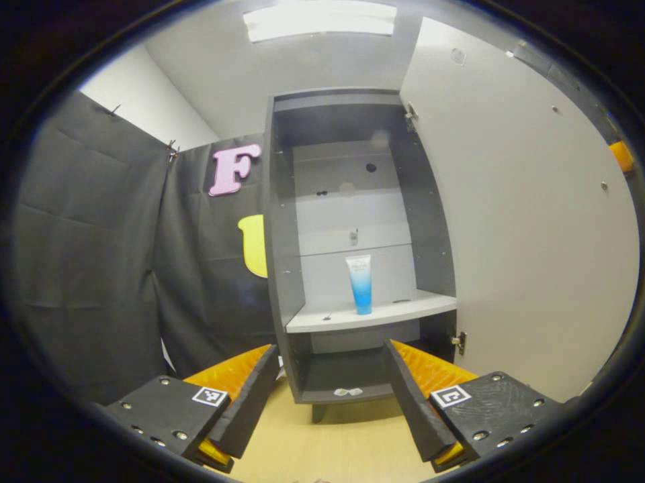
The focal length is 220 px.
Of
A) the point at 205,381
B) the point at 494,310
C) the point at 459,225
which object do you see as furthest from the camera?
the point at 459,225

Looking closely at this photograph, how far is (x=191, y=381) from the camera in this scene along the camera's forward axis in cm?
7.3

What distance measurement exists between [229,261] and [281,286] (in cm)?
59.6

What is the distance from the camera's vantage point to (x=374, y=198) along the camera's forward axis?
0.69 metres

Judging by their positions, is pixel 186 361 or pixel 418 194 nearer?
pixel 418 194

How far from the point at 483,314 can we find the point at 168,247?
1.19 metres

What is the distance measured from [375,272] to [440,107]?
54.2 centimetres

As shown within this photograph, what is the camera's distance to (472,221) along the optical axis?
297 millimetres

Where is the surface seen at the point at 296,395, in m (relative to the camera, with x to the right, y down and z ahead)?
(-0.057, 0.359, 0.332)

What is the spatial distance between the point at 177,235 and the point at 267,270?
0.81m

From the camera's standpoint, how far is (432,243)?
0.50m

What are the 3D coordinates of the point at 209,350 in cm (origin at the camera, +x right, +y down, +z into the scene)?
(-55.5, 59.5, 81.0)

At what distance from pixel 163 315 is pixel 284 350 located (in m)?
0.85

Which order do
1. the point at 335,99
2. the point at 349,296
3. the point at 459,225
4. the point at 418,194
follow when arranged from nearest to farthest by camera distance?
the point at 459,225 → the point at 335,99 → the point at 418,194 → the point at 349,296

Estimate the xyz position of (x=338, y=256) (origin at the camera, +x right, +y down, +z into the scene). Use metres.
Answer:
(0.049, 0.053, 0.663)

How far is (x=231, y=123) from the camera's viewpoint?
209.0 centimetres

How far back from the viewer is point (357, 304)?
41.8cm

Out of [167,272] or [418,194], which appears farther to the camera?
[167,272]

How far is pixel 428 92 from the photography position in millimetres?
307

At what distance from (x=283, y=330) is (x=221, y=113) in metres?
2.62

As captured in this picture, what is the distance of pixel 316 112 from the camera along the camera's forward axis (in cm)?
48.6

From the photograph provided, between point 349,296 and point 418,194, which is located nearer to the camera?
point 418,194

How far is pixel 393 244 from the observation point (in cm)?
65.6
